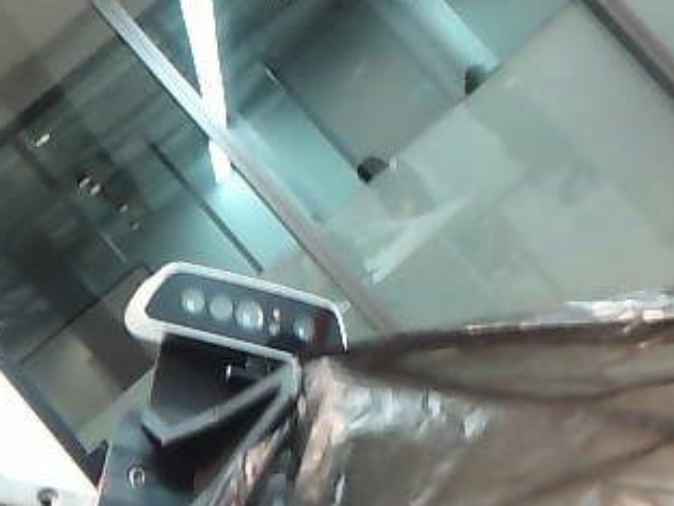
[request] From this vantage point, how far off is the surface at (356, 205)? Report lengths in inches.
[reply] 114.2 in
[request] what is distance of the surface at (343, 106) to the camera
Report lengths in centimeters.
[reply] 324.1 cm
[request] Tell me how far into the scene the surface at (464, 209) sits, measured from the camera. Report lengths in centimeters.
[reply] 292.6 cm
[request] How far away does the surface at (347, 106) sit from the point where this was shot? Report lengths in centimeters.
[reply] 324.1 cm
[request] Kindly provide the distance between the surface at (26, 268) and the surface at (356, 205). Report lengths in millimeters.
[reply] 1243 mm
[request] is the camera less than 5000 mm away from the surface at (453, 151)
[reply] yes
